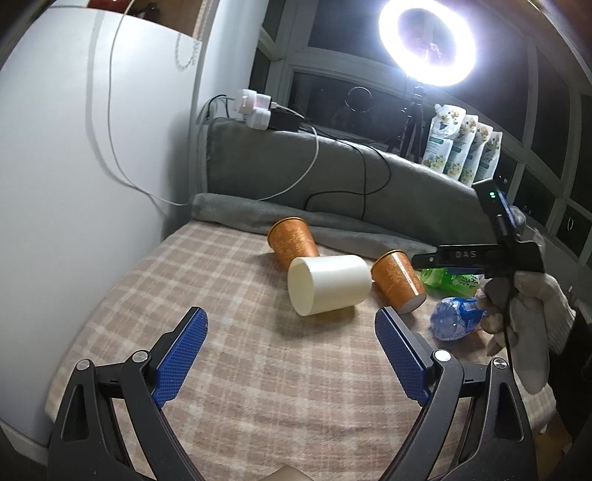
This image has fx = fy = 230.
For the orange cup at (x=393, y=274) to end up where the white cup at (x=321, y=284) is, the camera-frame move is 12 cm to the left, 0 cm down and 6 cm back.
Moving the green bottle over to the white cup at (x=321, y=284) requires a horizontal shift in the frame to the left.
